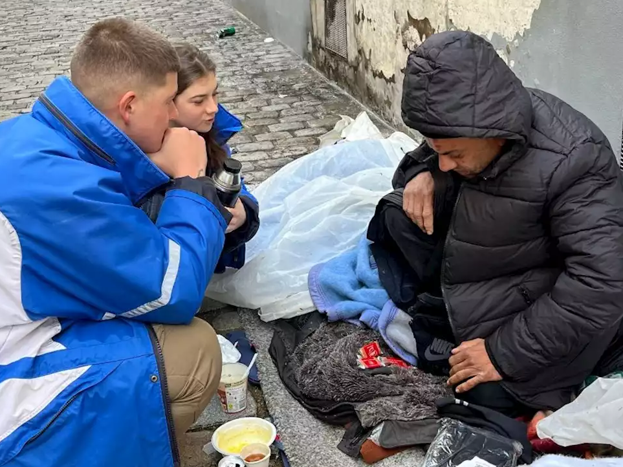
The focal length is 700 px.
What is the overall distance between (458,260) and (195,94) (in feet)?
4.05

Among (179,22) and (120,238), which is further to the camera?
(179,22)

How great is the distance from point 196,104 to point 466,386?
60.0 inches

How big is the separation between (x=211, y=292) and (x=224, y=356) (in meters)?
0.60

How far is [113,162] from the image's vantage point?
7.04 ft

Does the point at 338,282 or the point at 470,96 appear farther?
the point at 338,282

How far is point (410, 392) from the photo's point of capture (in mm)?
2667

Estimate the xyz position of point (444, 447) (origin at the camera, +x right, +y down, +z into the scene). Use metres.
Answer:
(0.46, 0.74, 2.40)

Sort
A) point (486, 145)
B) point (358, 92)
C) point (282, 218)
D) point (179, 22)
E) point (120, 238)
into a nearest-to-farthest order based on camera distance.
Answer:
point (120, 238) → point (486, 145) → point (282, 218) → point (358, 92) → point (179, 22)

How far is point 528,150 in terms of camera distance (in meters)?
2.33

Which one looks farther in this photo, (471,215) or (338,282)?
(338,282)

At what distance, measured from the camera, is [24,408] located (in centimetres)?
193

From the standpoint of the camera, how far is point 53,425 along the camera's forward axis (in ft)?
6.39

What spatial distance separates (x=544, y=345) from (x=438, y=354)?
48 cm

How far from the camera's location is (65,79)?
83.1 inches

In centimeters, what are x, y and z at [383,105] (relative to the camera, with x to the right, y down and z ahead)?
(58, -104, 567)

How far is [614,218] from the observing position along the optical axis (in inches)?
89.0

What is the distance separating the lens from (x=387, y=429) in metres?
2.52

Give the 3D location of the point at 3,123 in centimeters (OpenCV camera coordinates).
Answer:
(-95, -34, 211)

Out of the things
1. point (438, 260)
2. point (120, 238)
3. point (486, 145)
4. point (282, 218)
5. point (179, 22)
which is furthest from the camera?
point (179, 22)

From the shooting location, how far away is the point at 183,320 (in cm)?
219

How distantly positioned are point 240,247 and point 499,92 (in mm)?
1527

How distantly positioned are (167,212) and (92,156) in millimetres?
283
